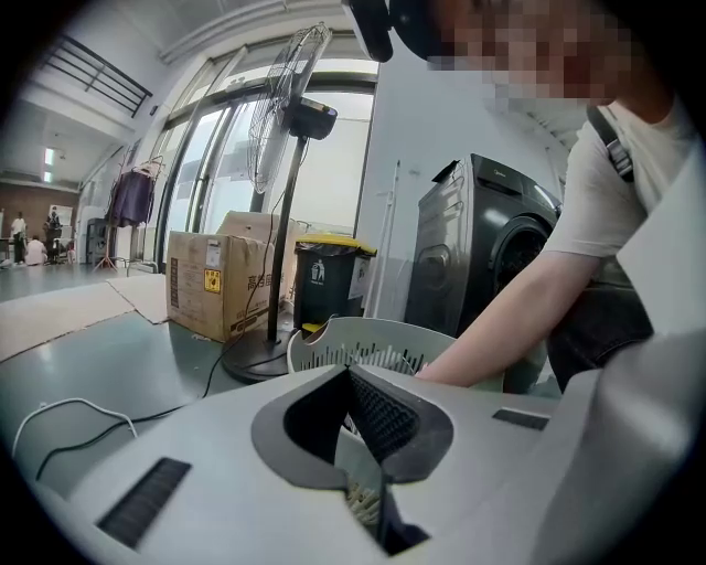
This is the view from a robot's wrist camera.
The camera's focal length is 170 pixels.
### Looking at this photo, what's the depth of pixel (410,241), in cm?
Roughly 112.2 centimetres from the viewpoint.

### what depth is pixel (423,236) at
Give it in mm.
Roughly 779 millimetres.

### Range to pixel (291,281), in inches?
49.9 inches.

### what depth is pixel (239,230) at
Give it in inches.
About 37.4 inches from the camera.

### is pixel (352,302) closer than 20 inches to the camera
no

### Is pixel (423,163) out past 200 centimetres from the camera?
no

